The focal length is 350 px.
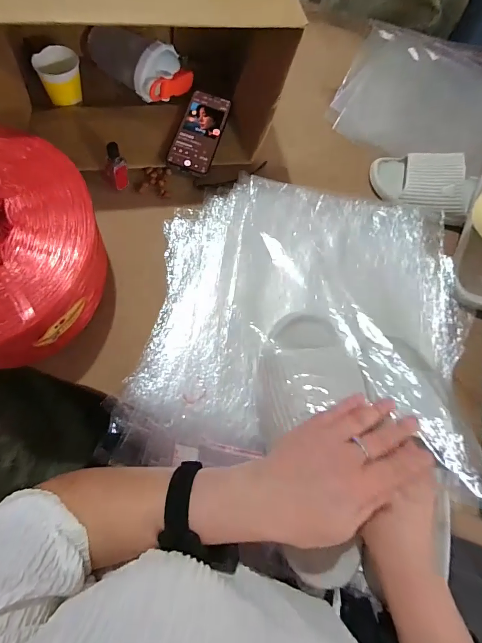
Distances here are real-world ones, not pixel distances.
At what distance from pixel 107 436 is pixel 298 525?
0.794 feet

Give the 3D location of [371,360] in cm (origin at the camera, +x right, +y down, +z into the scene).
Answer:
(13.6, 3.3, 41.5)

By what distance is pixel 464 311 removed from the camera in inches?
22.28

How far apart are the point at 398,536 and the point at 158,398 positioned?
27.0 centimetres

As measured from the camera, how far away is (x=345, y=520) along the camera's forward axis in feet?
1.061

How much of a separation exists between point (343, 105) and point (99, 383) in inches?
26.82

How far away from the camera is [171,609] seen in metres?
0.256

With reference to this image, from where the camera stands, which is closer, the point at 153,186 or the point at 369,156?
the point at 153,186

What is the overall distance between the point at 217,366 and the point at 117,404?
135 mm

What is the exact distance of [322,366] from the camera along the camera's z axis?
1.360 ft

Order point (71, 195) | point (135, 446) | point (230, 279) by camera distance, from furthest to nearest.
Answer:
point (230, 279) → point (135, 446) → point (71, 195)

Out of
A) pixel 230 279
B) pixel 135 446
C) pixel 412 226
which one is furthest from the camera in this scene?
pixel 412 226

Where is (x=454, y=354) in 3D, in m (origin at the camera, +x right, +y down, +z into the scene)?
(0.284, 0.033, 0.540)

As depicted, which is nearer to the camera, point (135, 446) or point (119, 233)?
point (135, 446)

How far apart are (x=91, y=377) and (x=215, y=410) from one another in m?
0.201

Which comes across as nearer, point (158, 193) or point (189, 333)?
point (189, 333)

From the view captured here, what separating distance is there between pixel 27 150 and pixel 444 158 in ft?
2.125

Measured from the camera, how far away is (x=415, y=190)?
600 millimetres

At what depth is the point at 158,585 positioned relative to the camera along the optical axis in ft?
0.883

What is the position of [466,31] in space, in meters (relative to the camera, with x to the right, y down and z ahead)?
(0.640, -0.834, 0.954)

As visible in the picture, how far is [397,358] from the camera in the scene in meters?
0.419

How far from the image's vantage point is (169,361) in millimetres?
469

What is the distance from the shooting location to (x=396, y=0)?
2.598 ft
